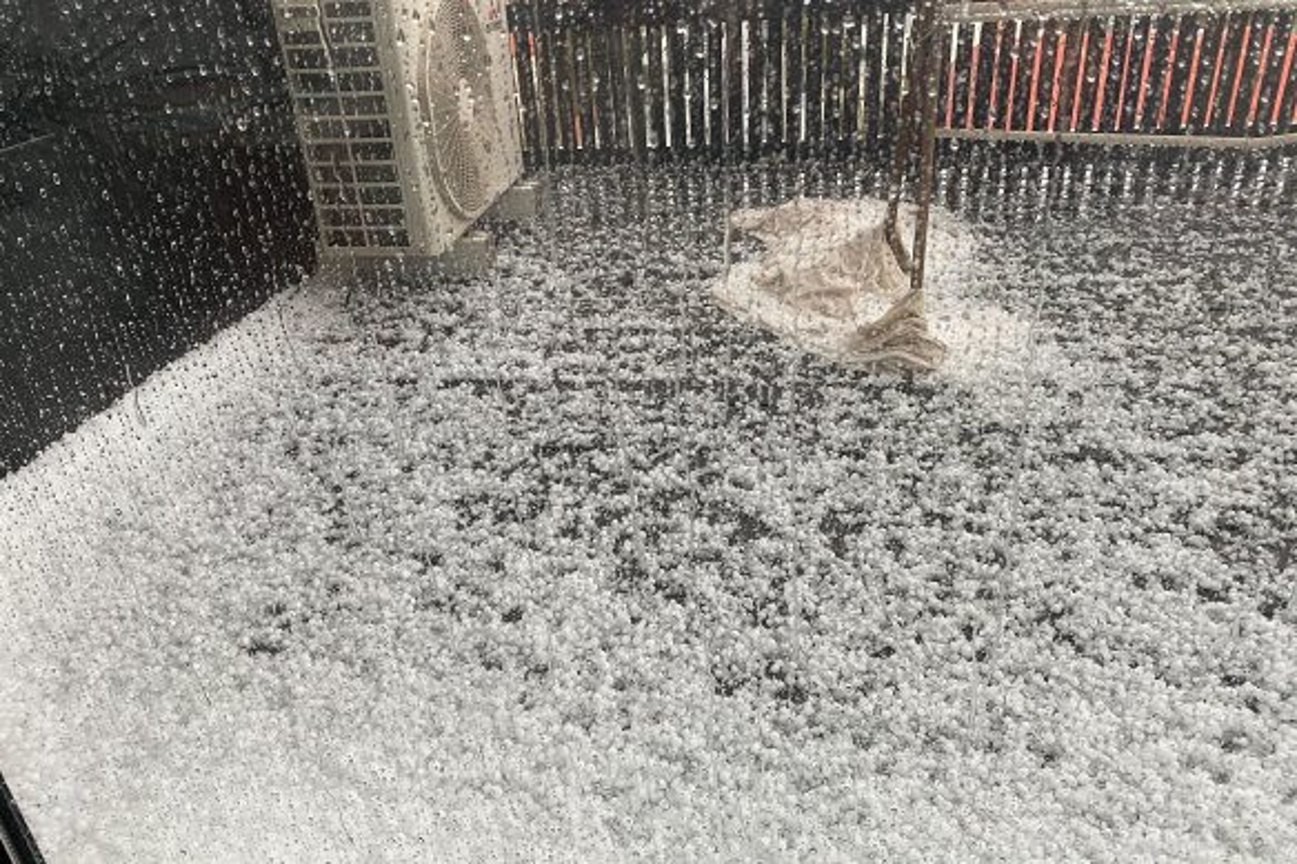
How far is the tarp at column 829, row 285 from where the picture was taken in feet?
11.1
